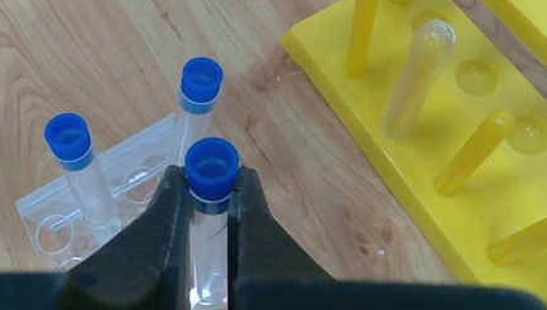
measured depth of the point at 479,134: 171 mm
straight-line distance the point at 338,147 to the point at 491,18: 102 mm
estimated 3D distance, the point at 479,134 to the point at 546,5: 43 mm
the point at 338,147 camera distance: 247 mm
